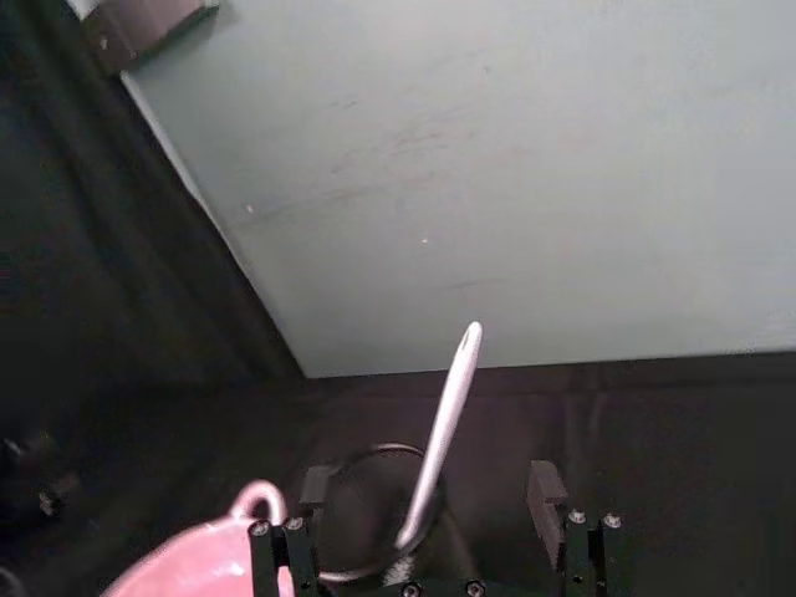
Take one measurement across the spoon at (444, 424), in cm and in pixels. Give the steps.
Real span ≈ 12.2 cm
Opposite edges: (404, 552), (477, 321)
Span in pixels = √((477 - 404)² + (552 - 321)²) = 242 px
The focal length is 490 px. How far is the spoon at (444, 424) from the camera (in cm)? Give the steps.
Distance from the camera = focal length × real span / span in pixels = 490 × 12.2 / 242 = 24.7 cm
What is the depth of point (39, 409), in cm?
82.1
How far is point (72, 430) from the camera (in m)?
0.786
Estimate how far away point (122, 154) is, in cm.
85.2
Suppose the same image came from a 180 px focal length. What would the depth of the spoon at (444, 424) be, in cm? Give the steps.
Distance from the camera = focal length × real span / span in pixels = 180 × 12.2 / 242 = 9.1 cm
